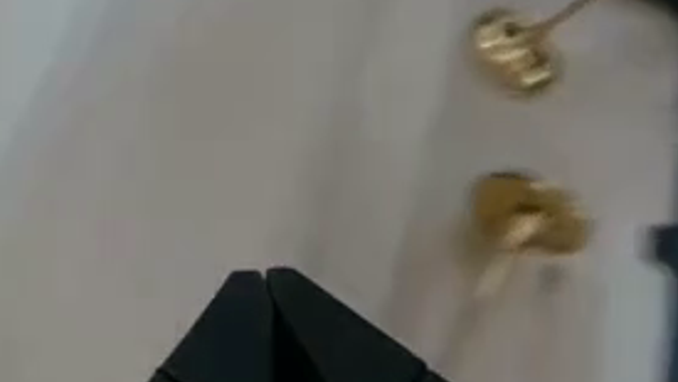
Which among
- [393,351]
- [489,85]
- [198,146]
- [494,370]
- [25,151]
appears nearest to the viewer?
[393,351]

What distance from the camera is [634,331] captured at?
1.751ft

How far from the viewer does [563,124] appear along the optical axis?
22.37 inches

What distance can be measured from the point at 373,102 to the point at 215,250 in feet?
0.84

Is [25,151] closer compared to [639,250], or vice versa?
[25,151]

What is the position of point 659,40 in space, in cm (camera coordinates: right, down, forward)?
(23.2, -11.2, 64.2)

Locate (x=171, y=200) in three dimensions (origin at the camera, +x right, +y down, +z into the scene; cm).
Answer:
(-5.6, 0.3, 26.3)

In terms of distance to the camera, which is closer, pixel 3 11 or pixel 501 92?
pixel 3 11

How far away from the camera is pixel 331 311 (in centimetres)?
9.2

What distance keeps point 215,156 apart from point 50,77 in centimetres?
6.3

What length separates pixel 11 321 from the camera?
22.7 centimetres

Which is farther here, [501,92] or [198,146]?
[501,92]

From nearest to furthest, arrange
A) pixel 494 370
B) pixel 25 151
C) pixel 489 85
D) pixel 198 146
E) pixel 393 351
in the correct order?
1. pixel 393 351
2. pixel 25 151
3. pixel 198 146
4. pixel 494 370
5. pixel 489 85

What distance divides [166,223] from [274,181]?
0.144ft

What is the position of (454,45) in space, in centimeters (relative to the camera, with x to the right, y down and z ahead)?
(7.3, -9.7, 55.0)

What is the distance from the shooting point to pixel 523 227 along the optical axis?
47.1 centimetres

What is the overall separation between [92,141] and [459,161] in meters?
0.30

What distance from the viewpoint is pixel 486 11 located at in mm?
573

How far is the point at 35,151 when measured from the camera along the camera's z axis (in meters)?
0.25

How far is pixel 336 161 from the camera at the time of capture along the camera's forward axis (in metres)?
0.48

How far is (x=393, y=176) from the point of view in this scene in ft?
1.61

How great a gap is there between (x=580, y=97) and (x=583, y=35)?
5.3 centimetres

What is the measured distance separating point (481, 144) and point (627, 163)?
11.4cm
